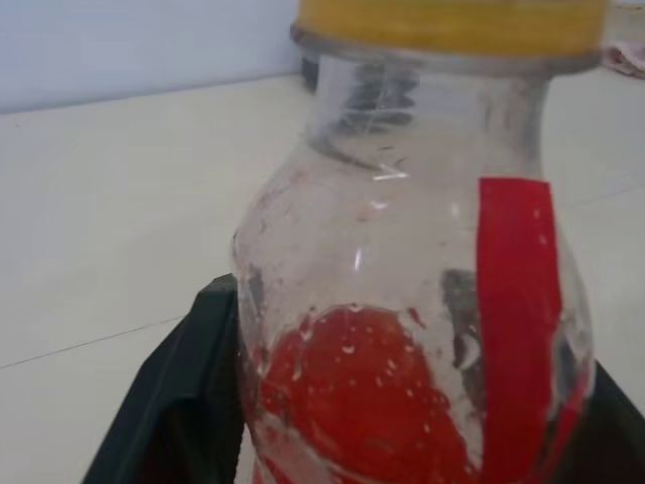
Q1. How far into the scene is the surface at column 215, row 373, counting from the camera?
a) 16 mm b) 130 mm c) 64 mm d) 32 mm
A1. c

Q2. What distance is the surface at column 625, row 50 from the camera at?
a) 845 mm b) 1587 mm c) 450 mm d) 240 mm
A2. c

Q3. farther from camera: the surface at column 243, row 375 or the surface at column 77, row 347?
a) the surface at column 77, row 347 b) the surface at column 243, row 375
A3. a

